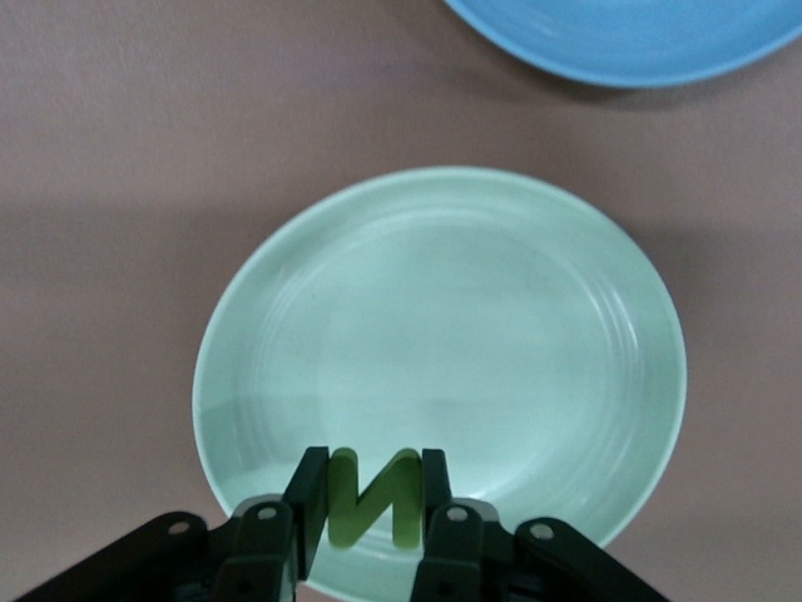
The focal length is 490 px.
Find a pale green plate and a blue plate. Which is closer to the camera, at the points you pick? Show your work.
Pale green plate: pixel (460, 310), depth ≈ 20.2 cm
Blue plate: pixel (608, 43), depth ≈ 16.7 cm
Depths: 16.7 < 20.2
Answer: blue plate
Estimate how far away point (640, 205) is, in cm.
19.9
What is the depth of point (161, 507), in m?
0.227
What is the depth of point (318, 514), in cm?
14.2
